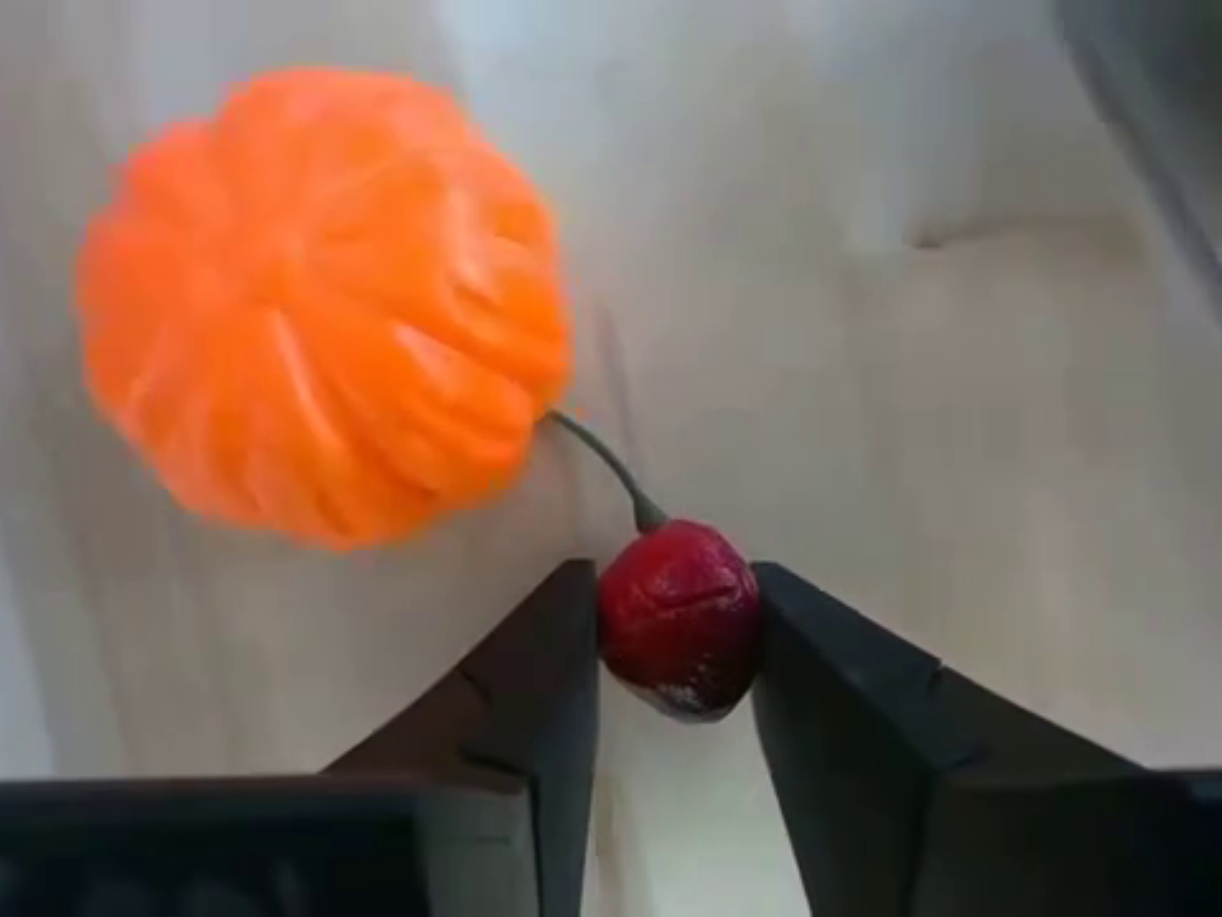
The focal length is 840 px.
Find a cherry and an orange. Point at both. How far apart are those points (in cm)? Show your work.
Cherry: pixel (675, 617), depth ≈ 9.3 cm
Orange: pixel (324, 304), depth ≈ 8.0 cm
Difference across the image ≈ 4.8 cm
Depth difference = 9.3 - 8.0 = 1.3 cm
Distance = sqrt(difference across the image^2 + depth difference^2) = sqrt(4.8^2 + 1.3^2) = 5.0 cm
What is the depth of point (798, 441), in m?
0.115
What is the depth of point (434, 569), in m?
0.112
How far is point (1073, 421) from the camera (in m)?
0.116
